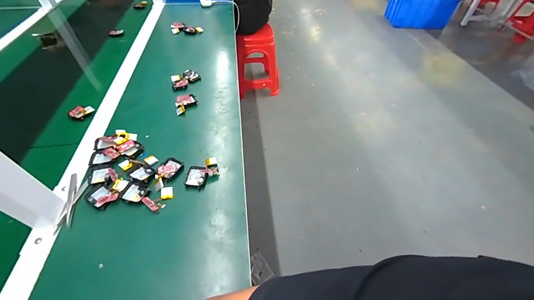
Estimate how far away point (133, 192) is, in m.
0.417
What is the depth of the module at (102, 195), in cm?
41.4
